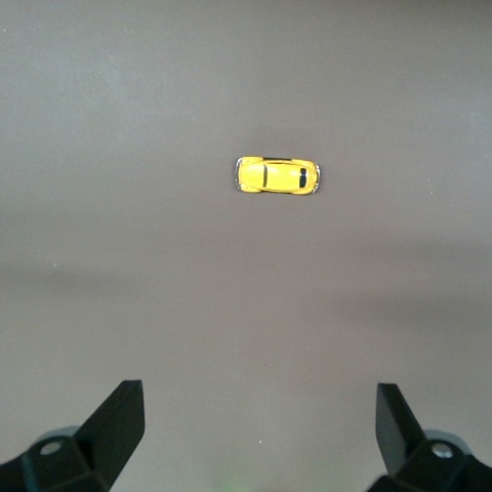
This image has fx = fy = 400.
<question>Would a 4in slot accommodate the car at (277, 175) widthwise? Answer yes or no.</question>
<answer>yes</answer>
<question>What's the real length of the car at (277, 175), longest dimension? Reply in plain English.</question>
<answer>About 4.3in.</answer>
